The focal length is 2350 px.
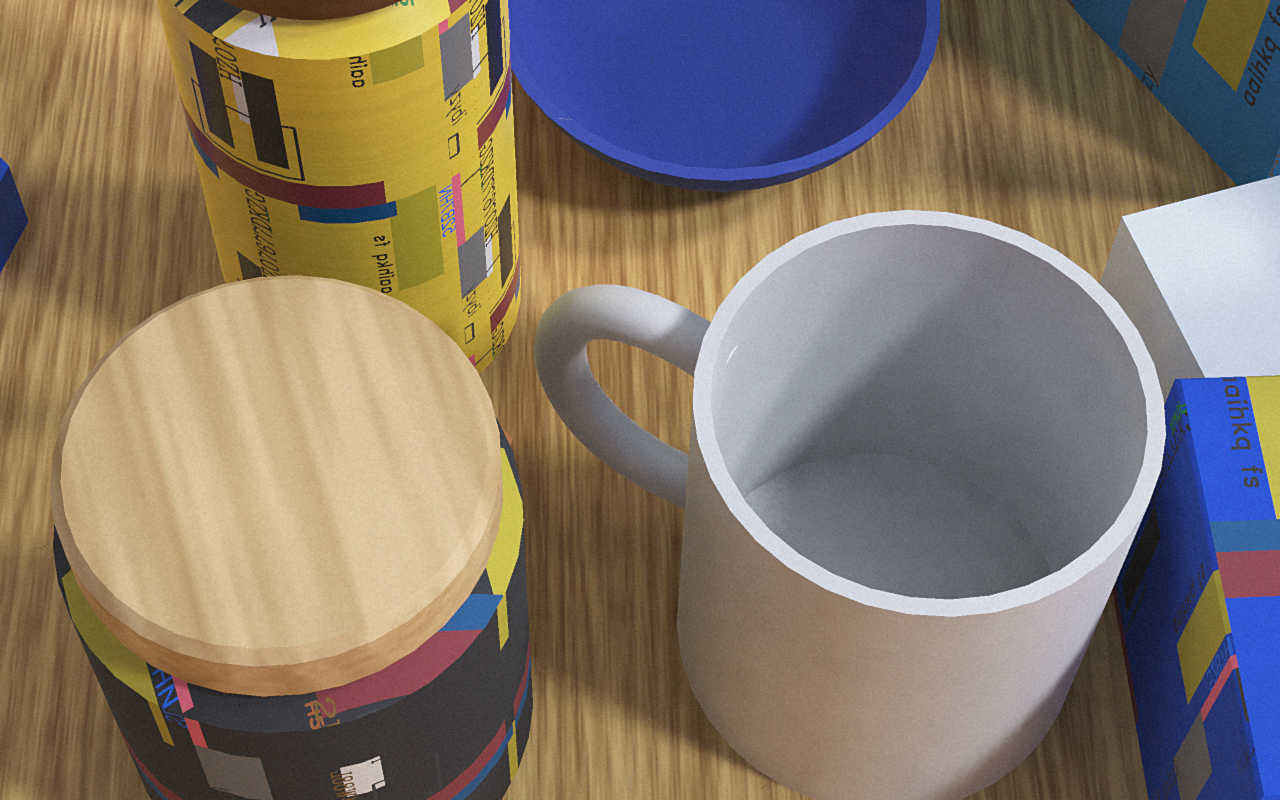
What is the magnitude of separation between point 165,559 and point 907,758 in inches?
5.62

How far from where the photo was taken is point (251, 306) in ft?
1.252

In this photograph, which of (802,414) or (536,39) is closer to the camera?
(802,414)

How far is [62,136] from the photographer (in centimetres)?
52.5

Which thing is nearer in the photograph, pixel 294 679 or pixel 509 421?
pixel 294 679

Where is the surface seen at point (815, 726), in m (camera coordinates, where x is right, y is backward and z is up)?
(0.031, -0.420, -0.058)

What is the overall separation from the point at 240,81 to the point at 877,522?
160 mm

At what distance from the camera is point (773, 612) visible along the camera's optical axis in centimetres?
39.3

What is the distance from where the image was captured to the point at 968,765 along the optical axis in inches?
17.02

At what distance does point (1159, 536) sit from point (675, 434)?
4.16 inches

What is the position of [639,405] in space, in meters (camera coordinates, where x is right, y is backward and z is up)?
(0.000, -0.491, -0.001)

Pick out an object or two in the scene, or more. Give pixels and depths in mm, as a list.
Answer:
- jar [297,550]: 359 mm

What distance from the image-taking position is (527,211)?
0.516 m

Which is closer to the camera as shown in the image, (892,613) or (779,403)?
(892,613)

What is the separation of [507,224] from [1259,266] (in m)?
0.146

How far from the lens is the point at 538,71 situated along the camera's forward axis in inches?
20.16

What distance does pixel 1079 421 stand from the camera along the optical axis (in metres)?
0.430

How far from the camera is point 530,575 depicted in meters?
0.471
